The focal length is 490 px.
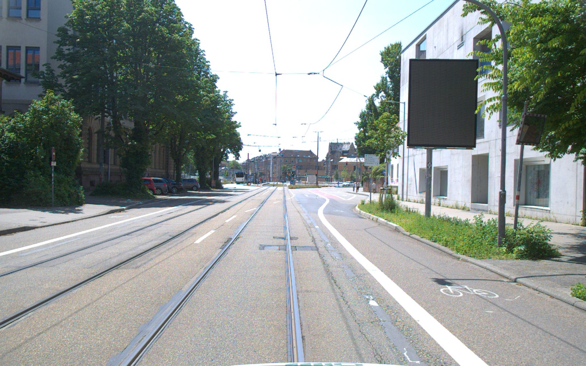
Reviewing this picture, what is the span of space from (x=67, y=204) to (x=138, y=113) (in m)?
12.9

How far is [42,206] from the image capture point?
23255 millimetres

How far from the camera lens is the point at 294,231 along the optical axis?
15294mm

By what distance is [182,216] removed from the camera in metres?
20.4

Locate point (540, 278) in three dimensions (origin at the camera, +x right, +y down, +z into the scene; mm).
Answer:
(4103, 1598, 8346)

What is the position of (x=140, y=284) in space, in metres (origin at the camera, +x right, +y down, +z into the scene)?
(-2.30, 1.46, 7.23)

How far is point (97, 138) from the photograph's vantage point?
44.7 meters

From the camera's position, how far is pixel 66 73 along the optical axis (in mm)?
34299

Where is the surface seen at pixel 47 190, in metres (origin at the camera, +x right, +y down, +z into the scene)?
(-12.02, 0.49, 23.63)

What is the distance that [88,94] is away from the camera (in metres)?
36.7

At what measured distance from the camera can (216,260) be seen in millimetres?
9519

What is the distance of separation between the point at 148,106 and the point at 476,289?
29716 mm

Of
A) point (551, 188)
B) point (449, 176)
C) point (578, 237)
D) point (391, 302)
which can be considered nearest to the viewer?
point (391, 302)

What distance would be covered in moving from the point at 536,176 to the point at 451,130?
279 inches

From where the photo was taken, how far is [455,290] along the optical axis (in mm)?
7464

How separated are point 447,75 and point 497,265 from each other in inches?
387

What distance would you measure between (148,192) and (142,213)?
609 inches

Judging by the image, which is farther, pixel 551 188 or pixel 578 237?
pixel 551 188

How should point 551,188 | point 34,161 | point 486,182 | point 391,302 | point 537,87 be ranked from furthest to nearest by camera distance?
point 486,182, point 34,161, point 551,188, point 537,87, point 391,302

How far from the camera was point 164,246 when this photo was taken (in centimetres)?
1143

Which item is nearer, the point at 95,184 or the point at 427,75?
the point at 427,75

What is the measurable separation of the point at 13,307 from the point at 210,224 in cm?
1134

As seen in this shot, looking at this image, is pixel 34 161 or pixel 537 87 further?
pixel 34 161
